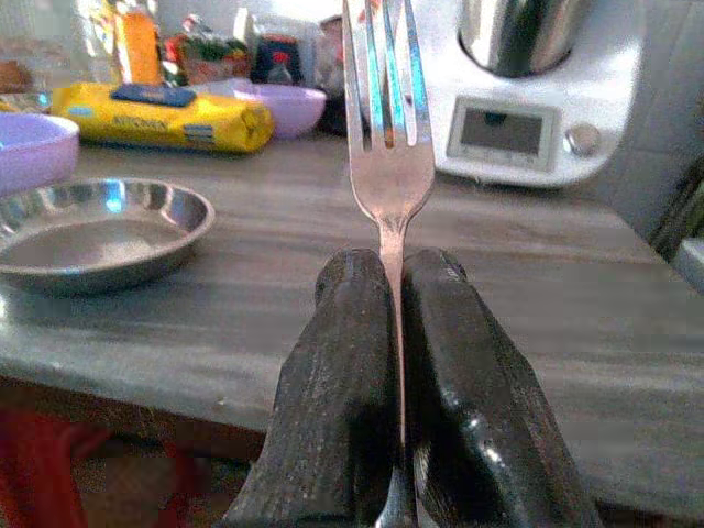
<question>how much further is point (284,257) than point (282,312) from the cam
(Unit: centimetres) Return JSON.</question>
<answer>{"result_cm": 6.2}</answer>
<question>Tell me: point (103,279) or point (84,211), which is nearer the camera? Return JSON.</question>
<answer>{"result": "point (103,279)"}</answer>
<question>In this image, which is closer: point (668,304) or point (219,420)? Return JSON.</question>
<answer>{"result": "point (219,420)"}</answer>
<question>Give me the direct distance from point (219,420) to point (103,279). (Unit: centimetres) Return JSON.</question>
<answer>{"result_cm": 11.7}</answer>
